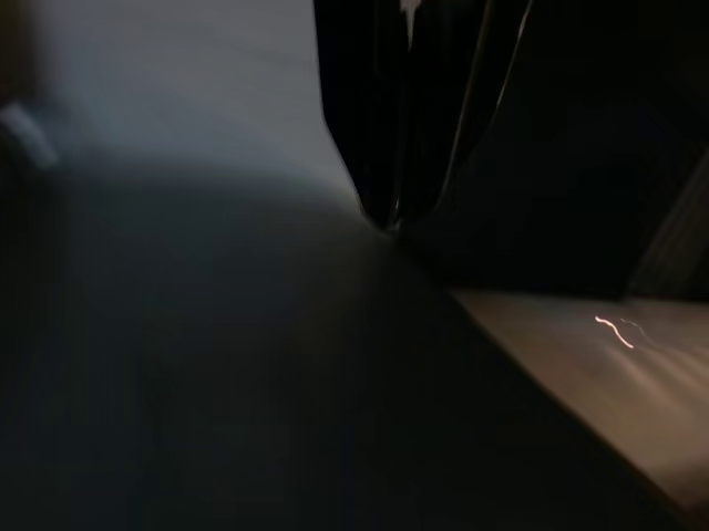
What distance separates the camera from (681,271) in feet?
2.789

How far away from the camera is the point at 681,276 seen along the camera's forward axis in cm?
85.3

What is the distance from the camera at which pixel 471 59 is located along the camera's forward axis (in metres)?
0.066
